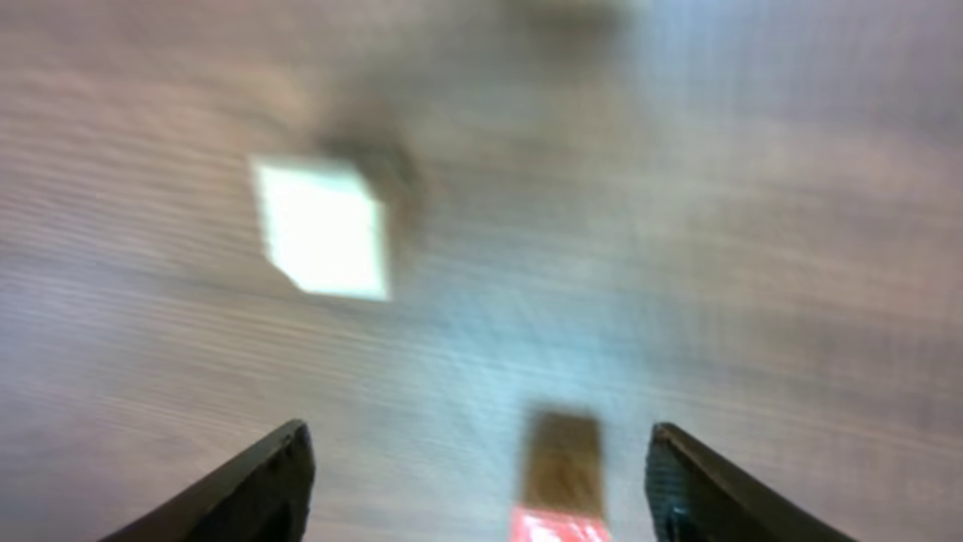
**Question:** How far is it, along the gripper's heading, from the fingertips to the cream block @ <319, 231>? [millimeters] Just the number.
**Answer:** 82

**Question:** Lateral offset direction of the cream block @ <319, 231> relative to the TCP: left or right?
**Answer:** left

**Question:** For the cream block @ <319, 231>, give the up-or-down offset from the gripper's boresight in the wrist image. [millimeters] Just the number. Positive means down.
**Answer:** -15

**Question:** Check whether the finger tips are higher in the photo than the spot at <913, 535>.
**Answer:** yes

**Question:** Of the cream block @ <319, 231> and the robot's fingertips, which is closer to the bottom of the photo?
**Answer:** the robot's fingertips

